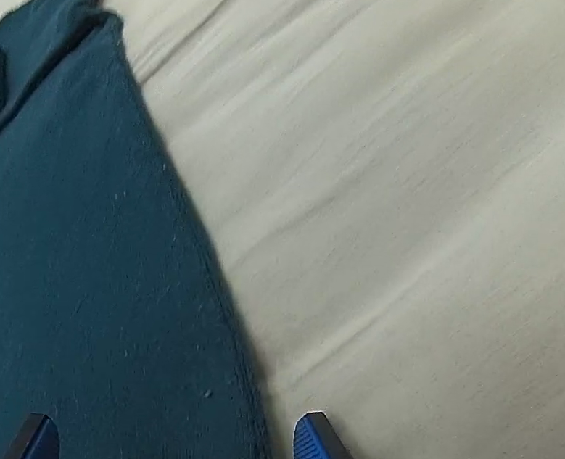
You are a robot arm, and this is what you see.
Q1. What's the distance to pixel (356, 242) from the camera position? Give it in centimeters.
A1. 15.2

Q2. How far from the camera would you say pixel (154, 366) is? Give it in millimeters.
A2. 158

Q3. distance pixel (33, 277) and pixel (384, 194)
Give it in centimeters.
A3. 17.9

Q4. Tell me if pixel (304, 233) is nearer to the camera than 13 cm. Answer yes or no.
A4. no

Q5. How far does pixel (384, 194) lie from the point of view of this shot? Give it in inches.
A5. 6.0

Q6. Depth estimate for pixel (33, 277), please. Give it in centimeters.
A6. 20.9

